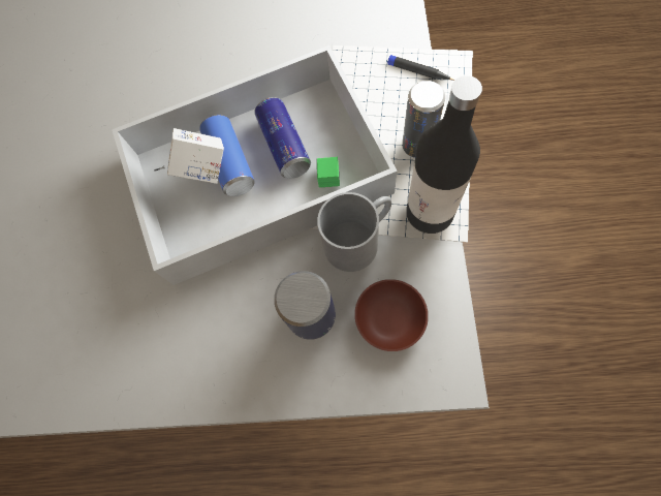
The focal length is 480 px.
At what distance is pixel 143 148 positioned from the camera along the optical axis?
82.8cm

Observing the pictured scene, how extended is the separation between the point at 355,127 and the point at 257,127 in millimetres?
171

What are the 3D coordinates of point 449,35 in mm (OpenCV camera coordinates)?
(436, -776, 1760)

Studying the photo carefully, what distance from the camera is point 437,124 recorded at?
0.56 metres

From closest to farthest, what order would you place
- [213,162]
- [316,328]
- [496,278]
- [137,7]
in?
[316,328], [213,162], [137,7], [496,278]

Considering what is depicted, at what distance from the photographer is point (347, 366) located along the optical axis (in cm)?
69.4

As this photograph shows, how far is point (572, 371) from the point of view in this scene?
1335 millimetres

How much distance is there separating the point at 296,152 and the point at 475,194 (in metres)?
0.94

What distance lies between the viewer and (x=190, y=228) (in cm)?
78.2

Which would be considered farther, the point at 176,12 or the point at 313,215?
the point at 176,12

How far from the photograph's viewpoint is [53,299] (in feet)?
2.50

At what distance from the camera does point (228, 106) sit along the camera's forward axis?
2.697 ft

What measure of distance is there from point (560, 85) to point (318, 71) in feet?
3.87

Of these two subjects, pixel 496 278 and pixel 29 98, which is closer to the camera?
pixel 29 98

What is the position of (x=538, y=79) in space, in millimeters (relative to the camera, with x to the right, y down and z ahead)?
(722, -585, 1669)

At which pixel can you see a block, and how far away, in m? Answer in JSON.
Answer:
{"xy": [327, 172], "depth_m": 0.762}

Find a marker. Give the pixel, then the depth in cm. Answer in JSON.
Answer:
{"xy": [417, 68], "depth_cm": 84.3}

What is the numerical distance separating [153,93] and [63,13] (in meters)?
0.30

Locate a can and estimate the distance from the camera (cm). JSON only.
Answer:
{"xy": [282, 137], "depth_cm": 76.6}

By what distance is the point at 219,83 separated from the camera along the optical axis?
884mm
